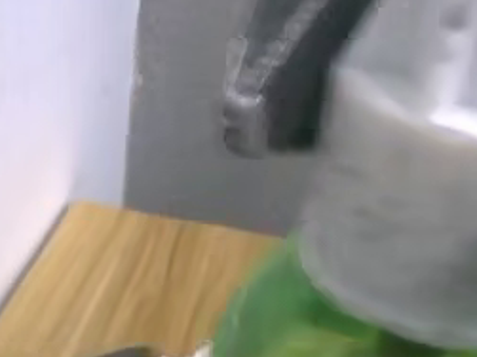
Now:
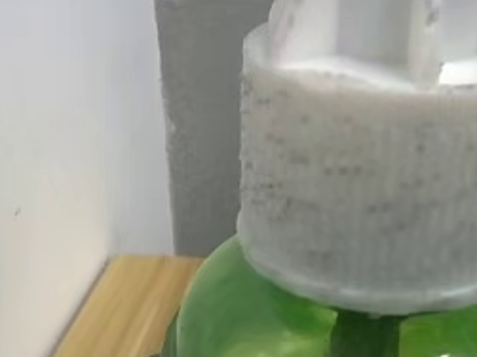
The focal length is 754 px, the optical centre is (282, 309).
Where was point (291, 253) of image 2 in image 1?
moved
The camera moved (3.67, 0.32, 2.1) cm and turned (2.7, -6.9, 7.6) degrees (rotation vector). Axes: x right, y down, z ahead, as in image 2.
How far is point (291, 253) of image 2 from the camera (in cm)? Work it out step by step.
In image 1: it moved, so can't triangulate
Depth by eye ≈ 6.1 cm
